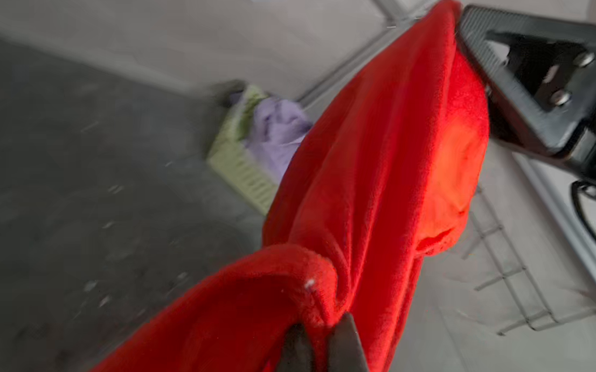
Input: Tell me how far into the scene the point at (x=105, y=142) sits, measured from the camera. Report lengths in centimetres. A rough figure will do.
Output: 57
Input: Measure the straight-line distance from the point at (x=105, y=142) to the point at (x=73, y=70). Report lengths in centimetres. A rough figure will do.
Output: 13
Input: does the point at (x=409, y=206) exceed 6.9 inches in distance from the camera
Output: nope
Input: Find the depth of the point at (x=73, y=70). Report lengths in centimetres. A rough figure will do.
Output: 58
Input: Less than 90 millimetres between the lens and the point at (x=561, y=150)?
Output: nope
